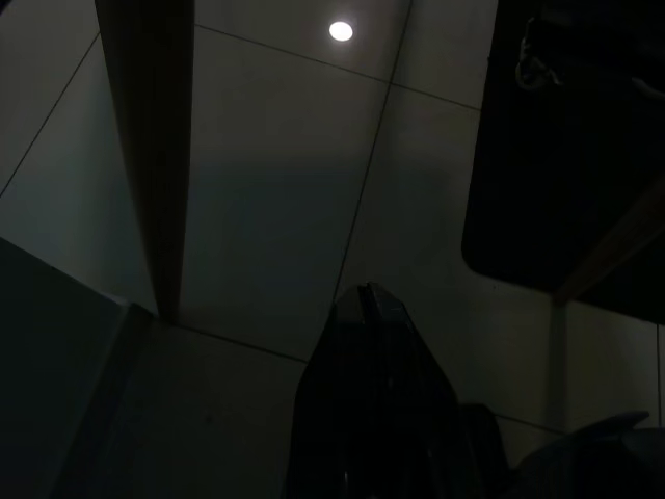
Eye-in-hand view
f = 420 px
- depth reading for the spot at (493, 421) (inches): 24.9
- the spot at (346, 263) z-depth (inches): 27.4
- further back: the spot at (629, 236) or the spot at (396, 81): spot at (396, 81)
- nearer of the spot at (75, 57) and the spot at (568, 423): spot at (568, 423)
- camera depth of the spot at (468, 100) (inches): 33.4
